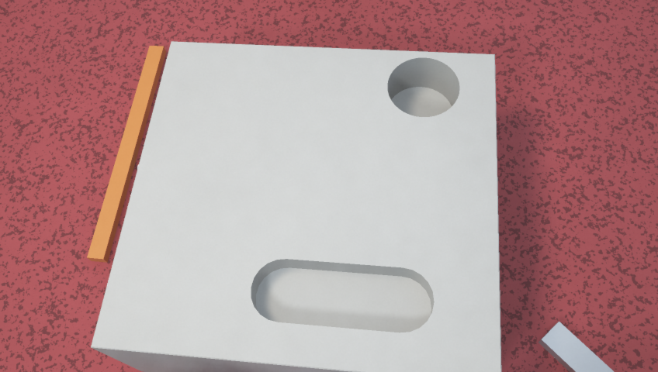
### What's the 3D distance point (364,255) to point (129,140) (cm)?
around 21.9cm

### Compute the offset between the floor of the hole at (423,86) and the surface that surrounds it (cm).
around 3.1cm

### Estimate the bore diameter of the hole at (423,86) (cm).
around 4.3cm

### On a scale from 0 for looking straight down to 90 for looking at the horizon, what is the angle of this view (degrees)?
around 26°

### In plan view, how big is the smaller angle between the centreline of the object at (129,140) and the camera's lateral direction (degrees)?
around 84°

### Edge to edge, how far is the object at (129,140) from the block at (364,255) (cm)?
around 3.9cm

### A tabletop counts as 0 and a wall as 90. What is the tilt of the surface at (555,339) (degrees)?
around 0°

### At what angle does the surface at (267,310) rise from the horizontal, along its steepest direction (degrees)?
around 0°

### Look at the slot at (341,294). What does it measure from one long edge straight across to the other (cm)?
around 3.4cm

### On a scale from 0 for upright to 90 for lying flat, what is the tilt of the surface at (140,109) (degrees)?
around 89°

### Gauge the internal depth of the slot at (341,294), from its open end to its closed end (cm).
around 1.5cm

